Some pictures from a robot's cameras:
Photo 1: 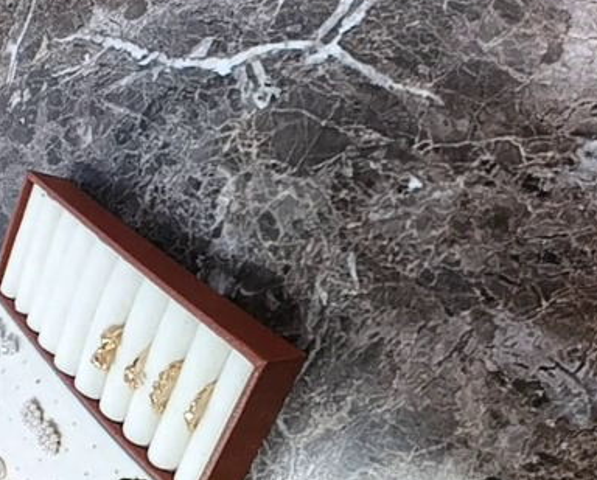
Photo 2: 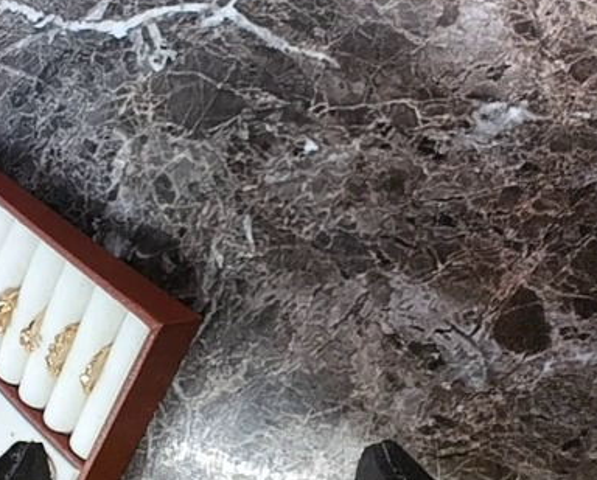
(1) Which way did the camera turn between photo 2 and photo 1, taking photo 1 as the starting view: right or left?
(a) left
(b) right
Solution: b
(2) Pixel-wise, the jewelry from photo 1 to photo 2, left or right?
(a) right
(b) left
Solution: b
